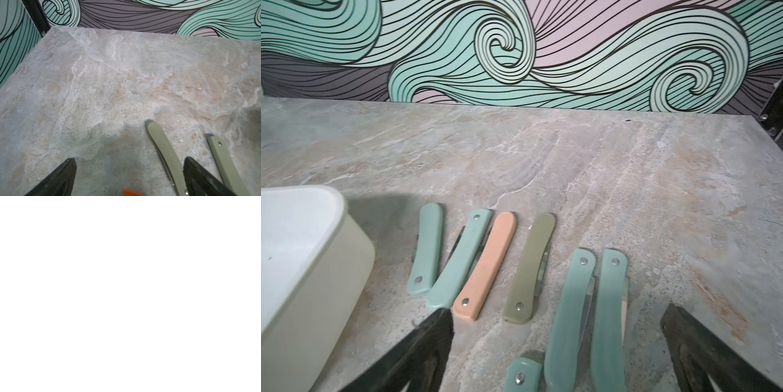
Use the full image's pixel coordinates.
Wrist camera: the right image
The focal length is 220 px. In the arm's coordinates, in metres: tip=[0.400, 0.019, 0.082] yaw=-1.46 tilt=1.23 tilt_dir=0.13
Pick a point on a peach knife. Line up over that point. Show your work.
Peach knife: at (488, 265)
Going straight down, the gripper lands at: (557, 355)
Offset right in the image ≈ -0.060 m
Offset up in the image ≈ 0.061 m
Image right, in the arm's axes = (cos(yaw), sin(yaw)) = (cos(-1.46), sin(-1.46)) = (0.111, -0.994)
Image up, in the arm's axes = (-sin(yaw), cos(yaw)) = (0.994, 0.111)
Move = offset right × image right + offset up × image up = -0.060 × (0.111, -0.994) + 0.061 × (0.994, 0.111) = (0.054, 0.066) m
New position = tip + move = (0.400, 0.019) + (0.054, 0.066) = (0.454, 0.085) m
Length of the move = √(0.054² + 0.066²) = 0.085 m
Lined up before the move (within 0.02 m)? 0.085 ≥ 0.02, so no
